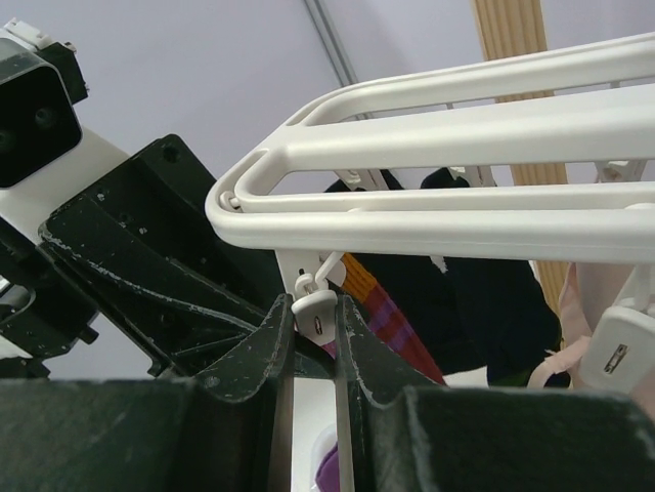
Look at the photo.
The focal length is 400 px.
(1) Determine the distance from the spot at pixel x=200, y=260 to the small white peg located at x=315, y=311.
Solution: approximately 0.074 metres
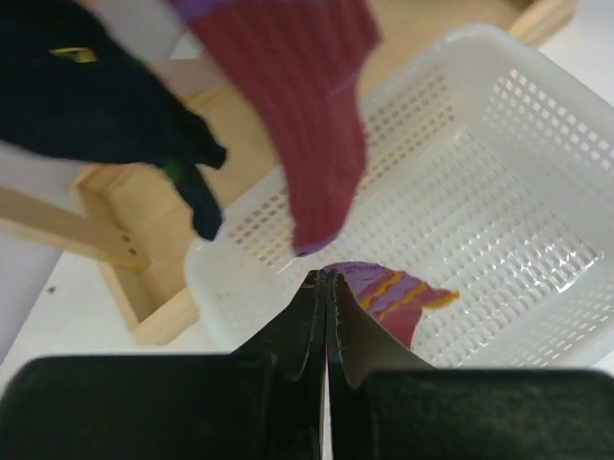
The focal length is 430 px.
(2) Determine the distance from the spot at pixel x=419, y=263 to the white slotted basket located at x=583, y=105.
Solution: approximately 0.193 metres
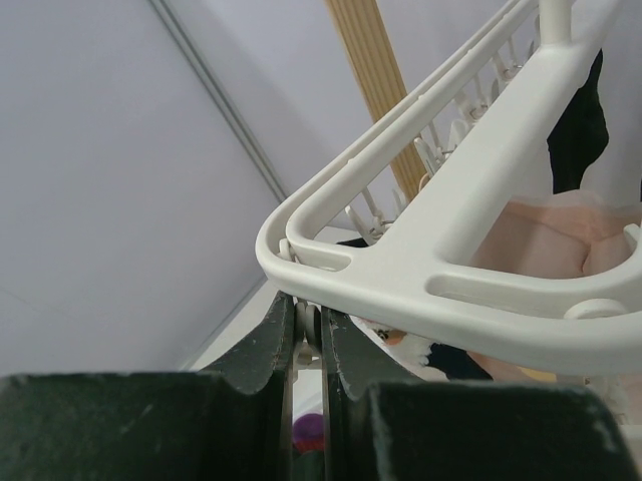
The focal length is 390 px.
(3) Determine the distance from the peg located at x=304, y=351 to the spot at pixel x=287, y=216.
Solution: approximately 0.053 metres
